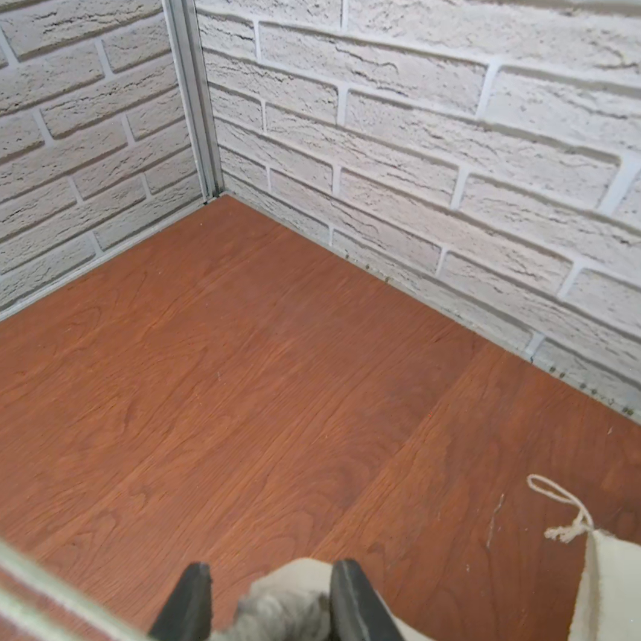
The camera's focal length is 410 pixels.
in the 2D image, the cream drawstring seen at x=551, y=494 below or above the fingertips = Above.
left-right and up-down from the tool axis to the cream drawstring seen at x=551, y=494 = Right 249mm, down 183mm.
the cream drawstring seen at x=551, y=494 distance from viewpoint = 372mm.
